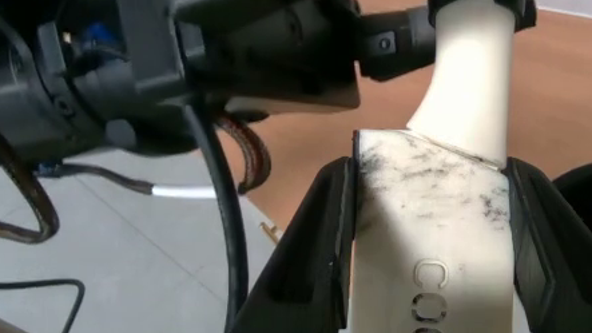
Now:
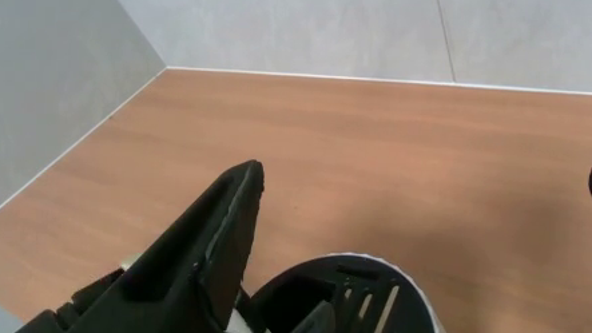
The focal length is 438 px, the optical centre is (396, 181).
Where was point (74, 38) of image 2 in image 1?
out of view
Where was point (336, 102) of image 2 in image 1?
[545, 29]
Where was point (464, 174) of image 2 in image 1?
out of view
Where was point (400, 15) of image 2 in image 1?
out of view
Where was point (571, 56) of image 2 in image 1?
out of view
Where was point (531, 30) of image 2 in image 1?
out of view
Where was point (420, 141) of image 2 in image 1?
out of view
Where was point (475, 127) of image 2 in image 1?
out of view
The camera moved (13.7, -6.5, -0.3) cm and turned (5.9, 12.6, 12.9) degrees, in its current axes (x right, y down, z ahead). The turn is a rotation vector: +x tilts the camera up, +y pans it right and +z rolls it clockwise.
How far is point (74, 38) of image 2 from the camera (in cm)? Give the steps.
Same point in image 1: out of view, so can't triangulate
Depth by eye: about 88.2 cm
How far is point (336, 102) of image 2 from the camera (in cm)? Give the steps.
Same point in image 1: (545, 29)
Lens distortion: small
Corrected for the turn = (545, 29) rotated by (-5.9, -12.6, -12.9) degrees = (412, 66)
Disparity in x = 412 - 336 = 76 px
Pixels from centre = 412 - 396 = 16 px
Depth = (focal length * move right - pixels from centre * move ahead) / disparity = (438 * 13.7 - 16 * (-0.3)) / 76 = (6000.6 - (-4.8)) / 76 = 6005.4 / 76 = 79.0 cm
